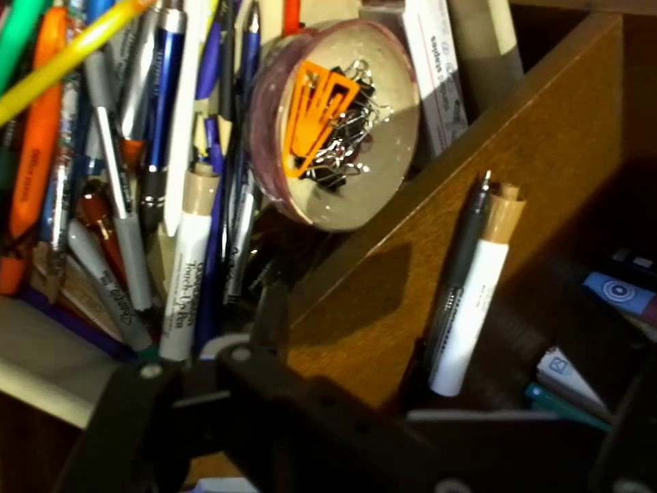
> Could you estimate how far the point at (363,279) is from the camera?
About 8.6 inches.
> Find the depth of the point at (176,134).
About 9.9 inches.
> Can you tell how much farther the camera is from the point at (549,383) than from the brown shelf near (363,322)?
About 3.7 inches.
> Check if the black pen near (458,263) is closer to camera than the point at (523,400). (Y/N)
Y.
> What is the depth value of the white tan-capped marker near (476,308)?
About 9.9 inches.
> Depth to the point at (577,380), please.
About 12.4 inches.
